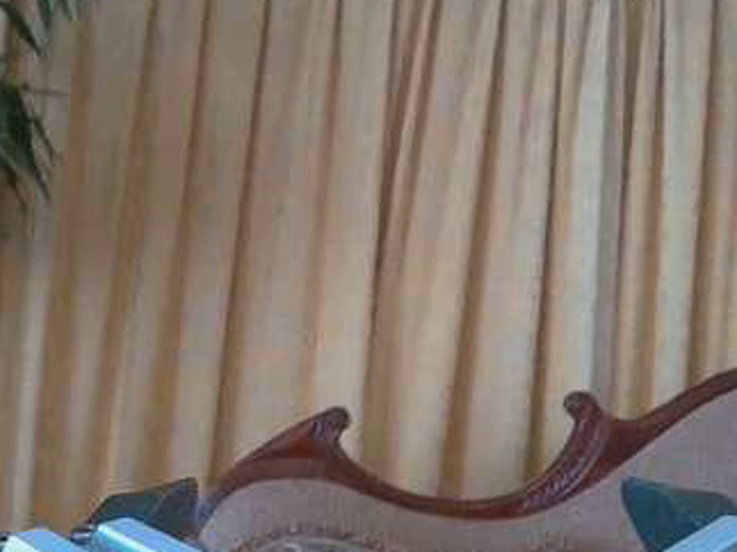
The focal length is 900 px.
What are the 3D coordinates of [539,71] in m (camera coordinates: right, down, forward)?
(0.500, -0.598, 2.640)

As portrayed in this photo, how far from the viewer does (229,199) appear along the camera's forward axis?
101.10 inches

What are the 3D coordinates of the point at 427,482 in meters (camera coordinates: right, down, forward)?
(0.167, 0.586, 2.541)

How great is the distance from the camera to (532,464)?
100.05 inches

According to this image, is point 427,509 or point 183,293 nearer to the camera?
point 427,509

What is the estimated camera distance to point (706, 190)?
8.774 feet

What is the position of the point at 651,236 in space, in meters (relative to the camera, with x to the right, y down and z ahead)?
(0.834, -0.117, 2.653)

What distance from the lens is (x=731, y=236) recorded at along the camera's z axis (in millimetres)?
2682

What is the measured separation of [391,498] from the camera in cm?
199.8

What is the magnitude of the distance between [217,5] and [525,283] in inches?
47.03

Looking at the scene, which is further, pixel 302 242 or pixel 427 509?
pixel 302 242

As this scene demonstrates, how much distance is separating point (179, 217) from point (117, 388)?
51.3 cm

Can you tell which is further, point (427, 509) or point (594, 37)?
point (594, 37)

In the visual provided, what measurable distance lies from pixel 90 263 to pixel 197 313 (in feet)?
1.090

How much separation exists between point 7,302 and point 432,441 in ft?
4.123

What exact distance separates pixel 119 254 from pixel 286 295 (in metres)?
0.483

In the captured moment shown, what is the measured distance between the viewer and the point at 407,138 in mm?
2611

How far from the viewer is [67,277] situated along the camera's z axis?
252.1cm

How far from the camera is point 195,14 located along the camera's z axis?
8.489 feet

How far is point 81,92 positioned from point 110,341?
2.333 feet

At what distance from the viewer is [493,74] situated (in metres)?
2.636
